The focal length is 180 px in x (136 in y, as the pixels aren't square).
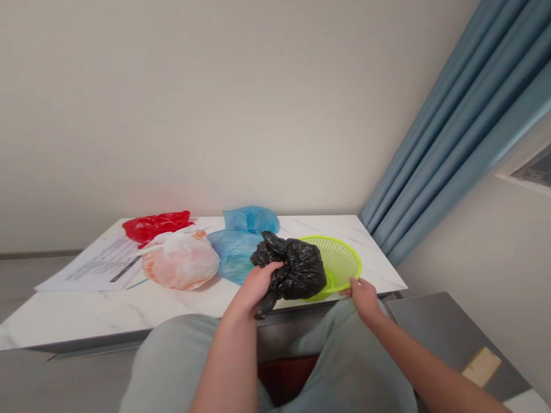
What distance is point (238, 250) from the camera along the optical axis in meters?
0.683

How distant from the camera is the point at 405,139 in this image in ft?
2.110

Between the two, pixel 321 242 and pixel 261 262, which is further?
pixel 321 242

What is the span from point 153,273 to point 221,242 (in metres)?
0.205

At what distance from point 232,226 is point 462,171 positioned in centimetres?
90.0

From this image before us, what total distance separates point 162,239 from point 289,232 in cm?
49.3

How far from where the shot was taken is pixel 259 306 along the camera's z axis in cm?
28.5

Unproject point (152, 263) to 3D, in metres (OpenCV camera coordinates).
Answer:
(-0.342, 0.221, 0.621)

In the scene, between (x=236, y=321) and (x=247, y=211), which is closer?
(x=236, y=321)

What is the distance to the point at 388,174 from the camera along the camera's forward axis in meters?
0.746

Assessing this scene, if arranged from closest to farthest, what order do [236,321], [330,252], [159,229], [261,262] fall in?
[236,321], [261,262], [330,252], [159,229]

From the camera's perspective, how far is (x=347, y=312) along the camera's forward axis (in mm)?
497

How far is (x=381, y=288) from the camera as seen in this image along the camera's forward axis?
0.641 metres

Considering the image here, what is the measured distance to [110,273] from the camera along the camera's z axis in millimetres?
792

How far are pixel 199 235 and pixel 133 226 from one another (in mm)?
296

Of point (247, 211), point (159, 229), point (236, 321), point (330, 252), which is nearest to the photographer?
point (236, 321)

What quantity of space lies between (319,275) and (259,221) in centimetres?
56.9

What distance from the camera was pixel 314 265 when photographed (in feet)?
1.152

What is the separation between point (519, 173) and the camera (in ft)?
1.343

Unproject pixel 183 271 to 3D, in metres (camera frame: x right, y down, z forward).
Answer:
(-0.261, 0.259, 0.612)

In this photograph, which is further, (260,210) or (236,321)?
(260,210)

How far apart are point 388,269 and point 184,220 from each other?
3.180 ft

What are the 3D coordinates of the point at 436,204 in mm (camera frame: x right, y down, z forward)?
(573, -12, 532)
